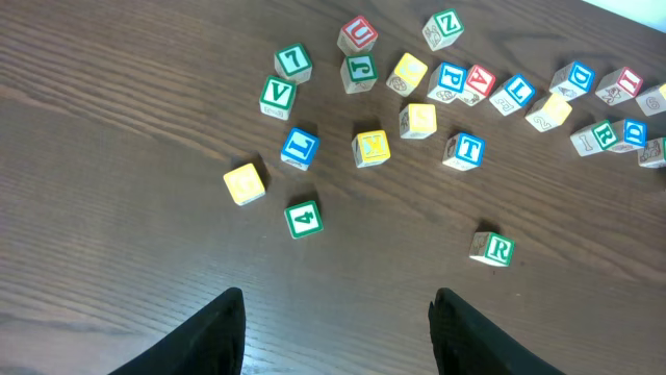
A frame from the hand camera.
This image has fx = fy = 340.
Working up from the photo's lower edge, would the green cube at 304,219 be met later than the yellow block at 410,69? Answer in JSON. Answer: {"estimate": "no"}
If the photo were flipped upside down, which of the yellow block at 410,69 or the green cube at 304,219 would end up nearer the top edge? Answer in JSON. Answer: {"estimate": "the green cube"}
